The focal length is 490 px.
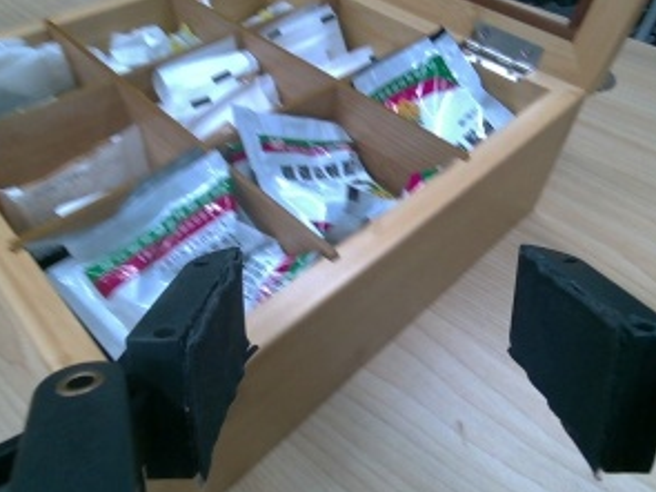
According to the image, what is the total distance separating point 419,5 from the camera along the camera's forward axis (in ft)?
0.84

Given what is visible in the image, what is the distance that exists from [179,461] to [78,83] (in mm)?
236

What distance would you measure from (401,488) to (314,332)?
7.4 centimetres

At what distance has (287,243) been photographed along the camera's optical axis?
0.544ft

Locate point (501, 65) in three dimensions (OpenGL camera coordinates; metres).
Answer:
(0.084, 0.087, -0.231)

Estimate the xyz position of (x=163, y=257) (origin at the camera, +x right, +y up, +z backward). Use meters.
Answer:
(-0.055, -0.004, -0.163)

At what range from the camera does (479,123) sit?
0.22 meters

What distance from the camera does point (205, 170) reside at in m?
0.17

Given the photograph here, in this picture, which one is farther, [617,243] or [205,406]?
[617,243]

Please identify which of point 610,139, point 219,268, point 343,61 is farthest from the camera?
point 610,139

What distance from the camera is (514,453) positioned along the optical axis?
0.602ft

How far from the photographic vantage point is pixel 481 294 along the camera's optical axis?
0.23m

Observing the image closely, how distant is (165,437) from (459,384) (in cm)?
15.7

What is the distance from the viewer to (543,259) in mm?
90

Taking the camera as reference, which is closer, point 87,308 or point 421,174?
point 87,308

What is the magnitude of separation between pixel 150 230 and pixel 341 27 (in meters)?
0.19

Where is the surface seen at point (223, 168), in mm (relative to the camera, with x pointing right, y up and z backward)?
(-36, 27, -169)

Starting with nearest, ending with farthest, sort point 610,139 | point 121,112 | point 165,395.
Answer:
point 165,395 < point 121,112 < point 610,139

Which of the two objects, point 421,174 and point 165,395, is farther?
point 421,174

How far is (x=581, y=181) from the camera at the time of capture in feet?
0.93

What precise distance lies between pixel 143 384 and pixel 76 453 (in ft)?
0.05

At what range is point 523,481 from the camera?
17.6 centimetres

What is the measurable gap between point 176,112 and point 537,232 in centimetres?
19.2
